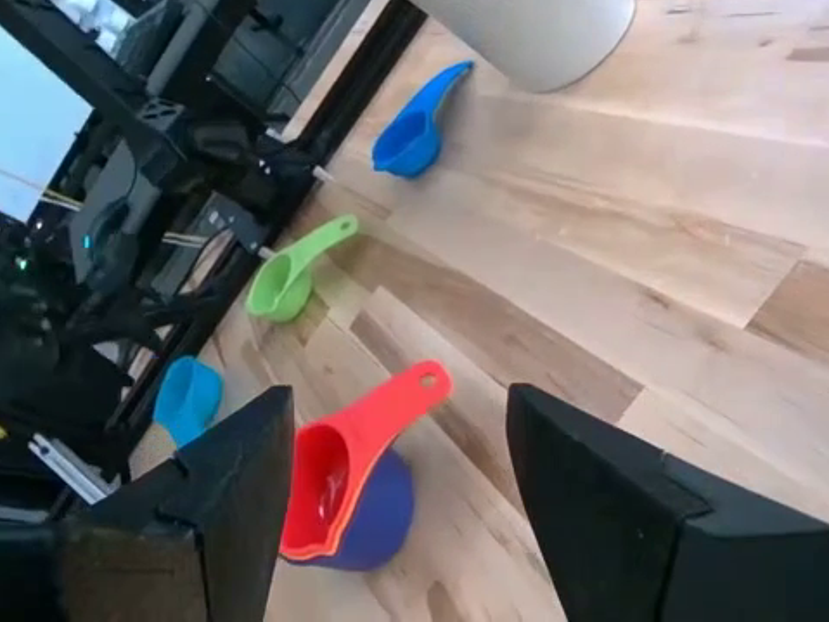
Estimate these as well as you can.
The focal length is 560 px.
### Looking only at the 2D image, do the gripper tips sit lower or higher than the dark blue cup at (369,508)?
higher

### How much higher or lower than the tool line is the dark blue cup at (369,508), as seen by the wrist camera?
15.2 cm down

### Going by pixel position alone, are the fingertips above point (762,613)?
yes

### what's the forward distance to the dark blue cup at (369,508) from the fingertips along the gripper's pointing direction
about 15.4 cm

